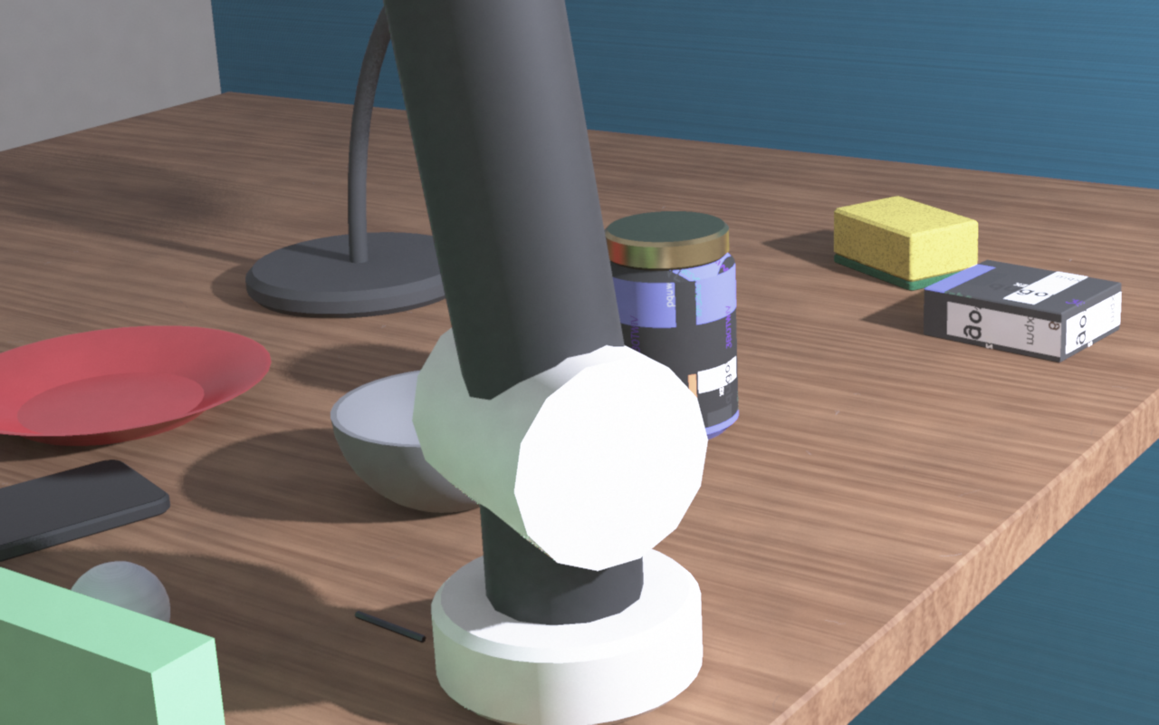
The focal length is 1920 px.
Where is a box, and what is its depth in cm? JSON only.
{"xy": [1022, 310], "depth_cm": 109.9}
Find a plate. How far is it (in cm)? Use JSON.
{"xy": [122, 381], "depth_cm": 113.0}
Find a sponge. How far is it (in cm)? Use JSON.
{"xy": [904, 242], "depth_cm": 122.9}
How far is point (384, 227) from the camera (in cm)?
145.1
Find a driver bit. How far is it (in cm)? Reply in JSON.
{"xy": [390, 626], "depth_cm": 81.7}
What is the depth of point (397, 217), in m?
1.477
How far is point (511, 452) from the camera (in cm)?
69.4
